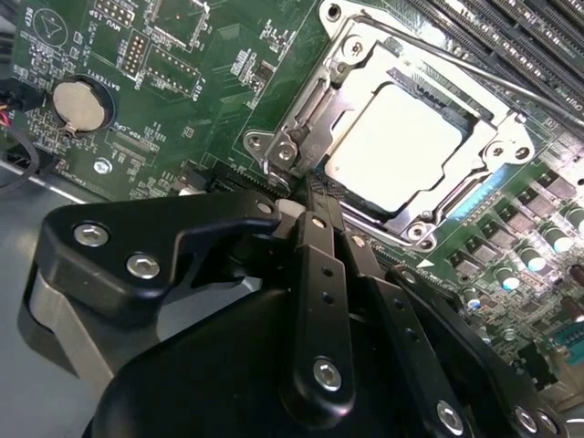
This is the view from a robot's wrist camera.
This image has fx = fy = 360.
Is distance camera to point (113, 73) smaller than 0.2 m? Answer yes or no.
yes
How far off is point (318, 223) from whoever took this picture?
0.120 m
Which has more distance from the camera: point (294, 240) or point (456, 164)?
point (456, 164)
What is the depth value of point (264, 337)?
0.073 m
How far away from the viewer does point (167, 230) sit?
0.082 m
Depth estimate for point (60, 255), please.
0.065 m
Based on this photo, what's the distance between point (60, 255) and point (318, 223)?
0.075 m
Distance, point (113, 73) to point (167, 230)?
0.091 m
